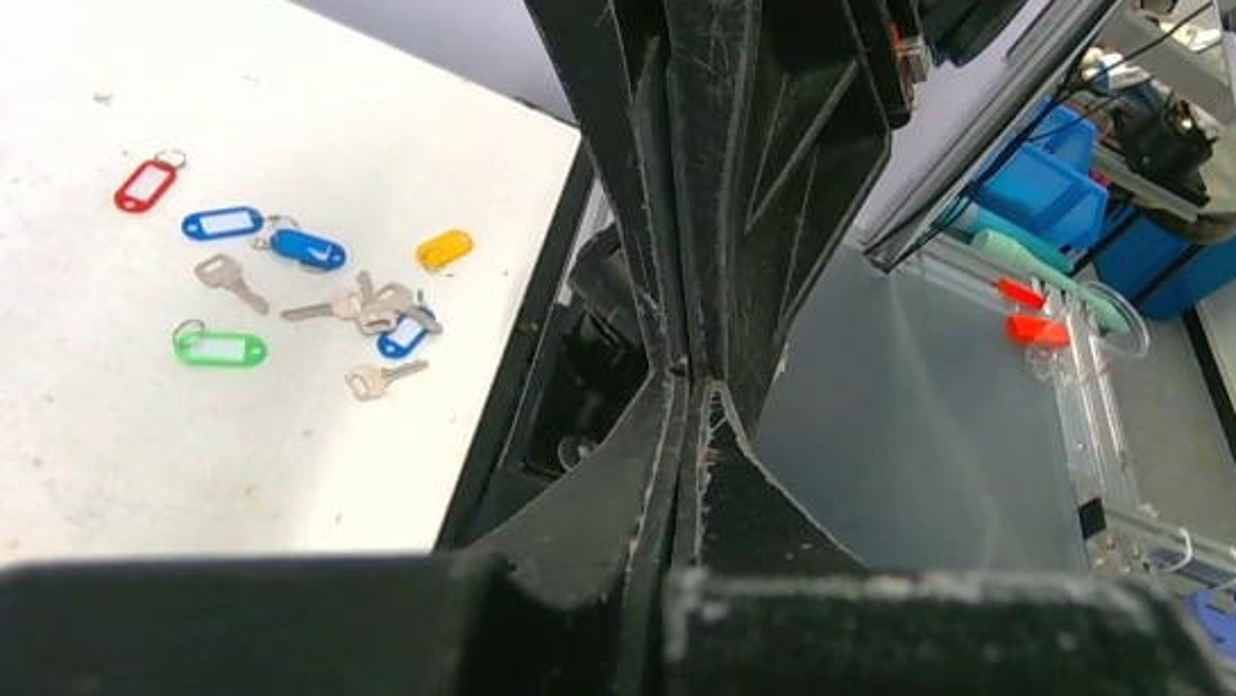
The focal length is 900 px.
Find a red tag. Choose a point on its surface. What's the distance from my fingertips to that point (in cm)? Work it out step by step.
Where the fingertips would meet: at (691, 394), depth ≈ 14.9 cm
Red tag: at (153, 177), depth ≈ 58.6 cm
Forward = object depth − fingertip depth = 58.6 − 14.9 = 43.7 cm
Right of the fingertips ≈ -37.2 cm
Down from the fingertips ≈ -9.2 cm
Straight-line distance = √(forward² + right² + down²) = √(43.7² + (-37.2)² + (-9.2)²) = 58.1 cm
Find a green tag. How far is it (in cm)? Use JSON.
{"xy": [198, 348], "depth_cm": 53.0}
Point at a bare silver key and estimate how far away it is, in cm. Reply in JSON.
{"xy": [218, 270], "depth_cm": 56.6}
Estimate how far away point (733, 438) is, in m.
0.112
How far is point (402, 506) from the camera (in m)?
0.530
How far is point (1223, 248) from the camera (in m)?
2.445
